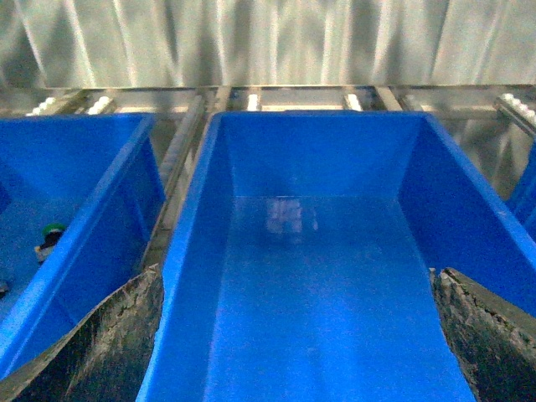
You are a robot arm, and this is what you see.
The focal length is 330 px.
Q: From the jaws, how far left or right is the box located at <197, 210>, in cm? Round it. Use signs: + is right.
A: -9
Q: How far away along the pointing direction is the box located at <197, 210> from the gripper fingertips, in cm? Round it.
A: 26
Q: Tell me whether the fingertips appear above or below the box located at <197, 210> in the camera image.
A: below
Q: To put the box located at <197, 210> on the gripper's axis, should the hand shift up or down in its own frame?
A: down
